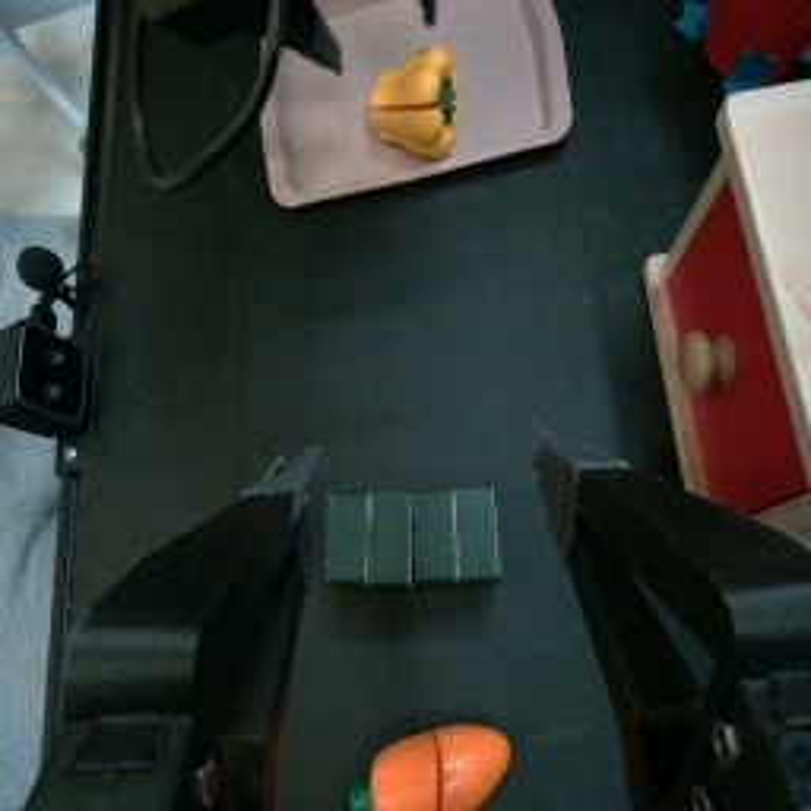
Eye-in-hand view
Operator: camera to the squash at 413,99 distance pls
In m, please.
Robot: 0.336
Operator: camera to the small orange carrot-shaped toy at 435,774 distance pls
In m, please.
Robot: 0.226
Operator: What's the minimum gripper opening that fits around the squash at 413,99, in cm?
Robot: 6.2
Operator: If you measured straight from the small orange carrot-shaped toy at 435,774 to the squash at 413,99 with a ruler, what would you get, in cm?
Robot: 30.2
